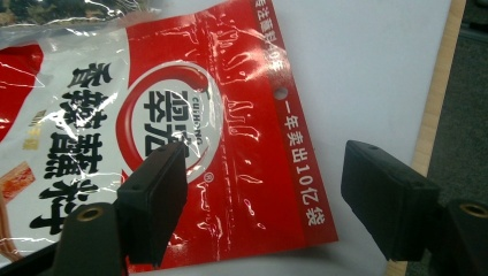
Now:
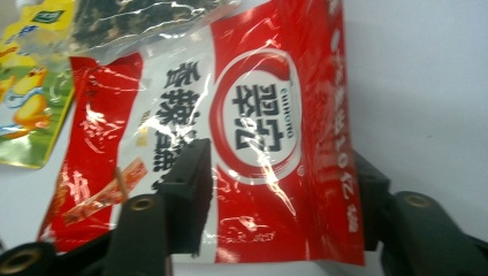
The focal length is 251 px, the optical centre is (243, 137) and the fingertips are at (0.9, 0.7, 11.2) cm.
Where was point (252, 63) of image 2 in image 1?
[168, 72]
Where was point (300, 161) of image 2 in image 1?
[209, 167]
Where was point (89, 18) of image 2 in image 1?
out of view
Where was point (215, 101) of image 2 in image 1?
[126, 105]
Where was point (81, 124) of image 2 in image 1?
out of view
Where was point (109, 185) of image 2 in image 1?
out of view
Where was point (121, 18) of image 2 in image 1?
[17, 3]
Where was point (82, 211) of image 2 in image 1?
out of view
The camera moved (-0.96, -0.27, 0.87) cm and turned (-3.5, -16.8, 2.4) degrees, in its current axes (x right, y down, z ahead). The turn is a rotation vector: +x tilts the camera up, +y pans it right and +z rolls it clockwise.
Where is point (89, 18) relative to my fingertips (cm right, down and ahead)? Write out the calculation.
Same point in image 1: out of view, so can't triangulate
Depth by eye ≈ 21.8 cm
Right of the camera ≈ -13.6 cm
Down from the camera ≈ -10.5 cm
Offset = (right, down, depth) - fingertips = (-13.6, -10.5, 21.8) - (0.9, 0.7, 11.2) = (-14.5, -11.2, 10.6) cm
Between the fingers? no
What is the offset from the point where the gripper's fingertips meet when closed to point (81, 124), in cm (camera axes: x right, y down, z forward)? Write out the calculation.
Same point in image 1: out of view, so can't triangulate
Depth by eye ≈ 16.8 cm
Right of the camera ≈ -11.0 cm
Down from the camera ≈ -0.9 cm
Offset = (right, down, depth) - fingertips = (-11.0, -0.9, 16.8) - (0.9, 0.7, 11.2) = (-11.9, -1.6, 5.6) cm
Between the fingers? no
